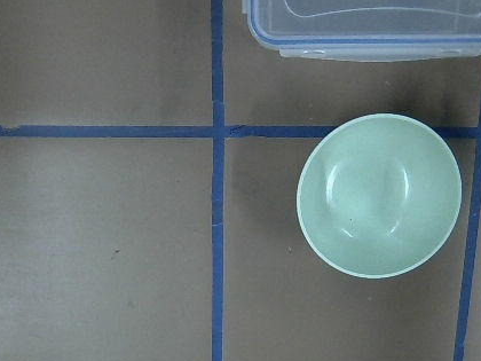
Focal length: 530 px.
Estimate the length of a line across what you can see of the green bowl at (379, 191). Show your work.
Real size: about 13.4 cm
Opposite edges: (320, 254), (438, 136)
Size in pixels = sqrt((438 - 320)^2 + (254 - 136)^2) = 167 px
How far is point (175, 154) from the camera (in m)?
0.477
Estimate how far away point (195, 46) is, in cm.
45.8
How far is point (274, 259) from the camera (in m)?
0.500
